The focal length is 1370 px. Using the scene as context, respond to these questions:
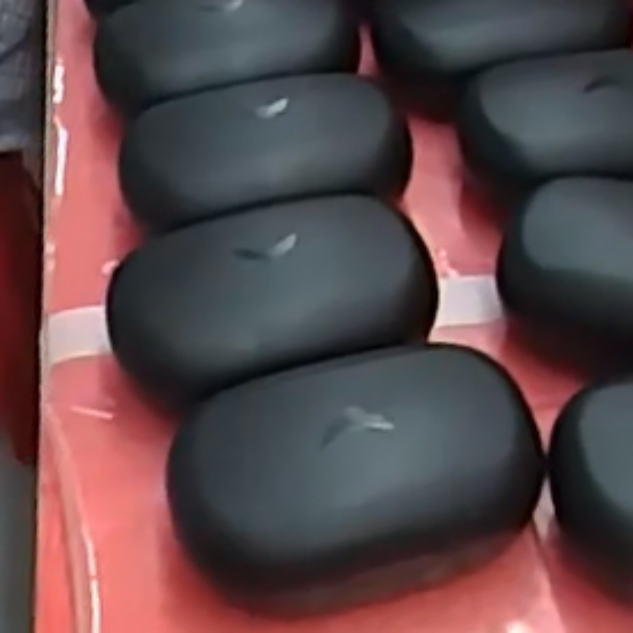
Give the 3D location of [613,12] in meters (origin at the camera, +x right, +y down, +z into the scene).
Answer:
(0.100, -0.102, 0.450)

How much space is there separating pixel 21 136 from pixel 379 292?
0.76 meters

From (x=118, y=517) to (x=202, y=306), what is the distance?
0.185 ft

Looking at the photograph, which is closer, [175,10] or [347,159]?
[347,159]

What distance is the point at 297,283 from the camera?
14.11 inches

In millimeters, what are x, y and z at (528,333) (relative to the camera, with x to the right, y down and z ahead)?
(59, 5, 382)

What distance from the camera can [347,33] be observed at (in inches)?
17.60

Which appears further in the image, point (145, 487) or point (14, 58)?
point (14, 58)

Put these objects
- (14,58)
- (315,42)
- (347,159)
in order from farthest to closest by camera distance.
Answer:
(14,58)
(315,42)
(347,159)

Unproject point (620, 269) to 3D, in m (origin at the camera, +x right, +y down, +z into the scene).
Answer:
(0.078, -0.012, 0.350)

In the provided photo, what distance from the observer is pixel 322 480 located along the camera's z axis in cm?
31.3

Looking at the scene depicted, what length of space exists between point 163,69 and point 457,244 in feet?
0.36

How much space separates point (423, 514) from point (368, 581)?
0.02m

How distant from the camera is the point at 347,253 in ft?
1.20

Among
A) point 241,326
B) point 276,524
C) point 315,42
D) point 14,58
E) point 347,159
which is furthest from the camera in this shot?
point 14,58

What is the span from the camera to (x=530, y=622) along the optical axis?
31.8cm

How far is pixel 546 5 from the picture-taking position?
44.5cm

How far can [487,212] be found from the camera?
41.3 cm

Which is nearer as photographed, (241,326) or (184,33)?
(241,326)

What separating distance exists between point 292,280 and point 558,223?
0.238 feet

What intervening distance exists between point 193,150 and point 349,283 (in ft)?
0.24

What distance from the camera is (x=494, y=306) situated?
1.313ft

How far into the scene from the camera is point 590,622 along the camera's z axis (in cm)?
31.8
